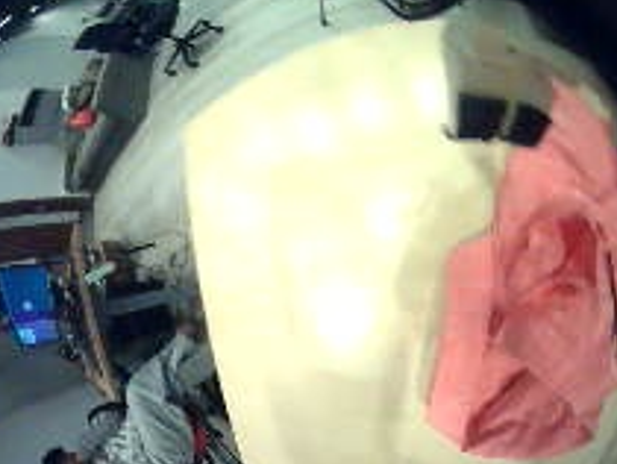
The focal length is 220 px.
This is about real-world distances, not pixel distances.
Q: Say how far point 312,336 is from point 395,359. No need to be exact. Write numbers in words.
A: ninety-one millimetres
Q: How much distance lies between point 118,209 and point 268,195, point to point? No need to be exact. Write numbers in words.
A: three thousand fifteen millimetres
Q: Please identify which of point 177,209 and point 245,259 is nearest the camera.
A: point 245,259
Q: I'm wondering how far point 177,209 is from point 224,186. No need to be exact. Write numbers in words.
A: one thousand five hundred sixty-one millimetres
